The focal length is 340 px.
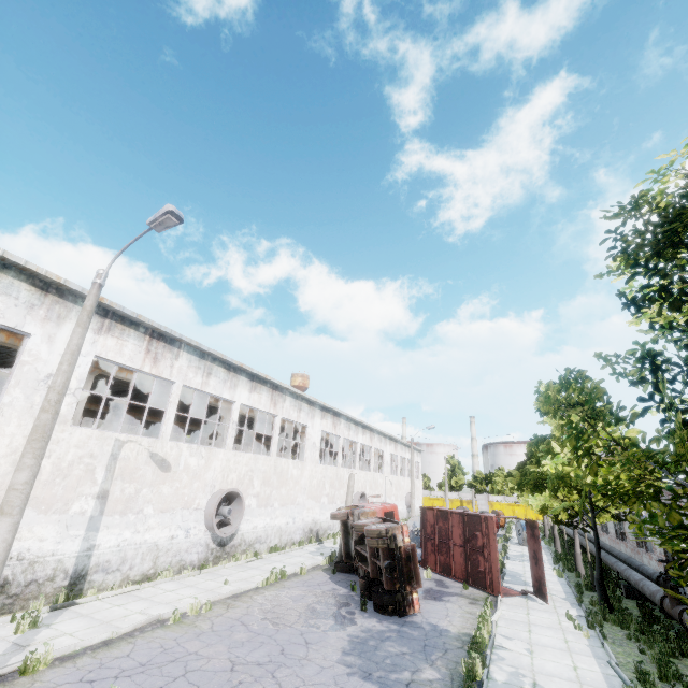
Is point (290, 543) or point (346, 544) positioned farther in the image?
point (290, 543)

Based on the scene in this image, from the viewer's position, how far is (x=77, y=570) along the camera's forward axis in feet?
38.4

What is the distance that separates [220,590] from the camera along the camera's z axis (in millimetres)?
13297

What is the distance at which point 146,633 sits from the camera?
940cm

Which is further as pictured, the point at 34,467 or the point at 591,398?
the point at 34,467

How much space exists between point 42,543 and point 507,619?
1585cm

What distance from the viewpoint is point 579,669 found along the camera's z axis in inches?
356

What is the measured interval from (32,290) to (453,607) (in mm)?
18744

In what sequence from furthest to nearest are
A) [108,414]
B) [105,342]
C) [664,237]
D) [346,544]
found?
[108,414] → [346,544] → [105,342] → [664,237]

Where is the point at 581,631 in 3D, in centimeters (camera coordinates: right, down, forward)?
(799, 969, 1159)

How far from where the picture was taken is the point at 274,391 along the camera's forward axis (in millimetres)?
22750

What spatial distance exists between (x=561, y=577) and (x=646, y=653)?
10.8 meters

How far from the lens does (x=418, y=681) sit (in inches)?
314

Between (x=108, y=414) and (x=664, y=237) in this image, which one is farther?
(x=108, y=414)

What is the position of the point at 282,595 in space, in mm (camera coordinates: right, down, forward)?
(-2385, 9685, 13273)

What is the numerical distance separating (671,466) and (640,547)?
29853 mm

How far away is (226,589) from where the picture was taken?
530 inches

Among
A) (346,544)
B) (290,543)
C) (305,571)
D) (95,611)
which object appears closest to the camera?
(95,611)

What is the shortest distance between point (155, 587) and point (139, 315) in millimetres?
10629

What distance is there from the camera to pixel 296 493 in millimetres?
23734

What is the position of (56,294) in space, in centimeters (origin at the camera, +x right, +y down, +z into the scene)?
(-1003, -174, 1200)

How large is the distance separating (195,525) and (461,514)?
13029mm

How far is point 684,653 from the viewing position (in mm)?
10133
